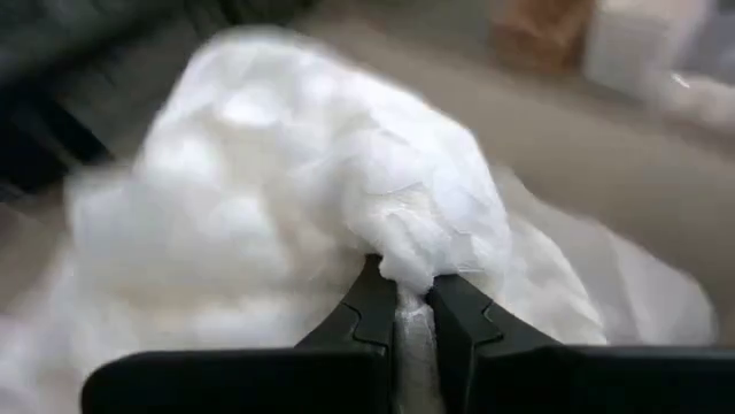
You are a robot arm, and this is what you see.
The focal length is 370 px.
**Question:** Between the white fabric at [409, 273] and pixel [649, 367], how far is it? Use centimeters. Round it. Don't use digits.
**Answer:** five centimetres

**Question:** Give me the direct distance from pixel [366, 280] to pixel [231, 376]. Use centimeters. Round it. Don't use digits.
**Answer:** five centimetres

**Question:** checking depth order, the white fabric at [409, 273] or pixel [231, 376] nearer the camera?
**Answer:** pixel [231, 376]

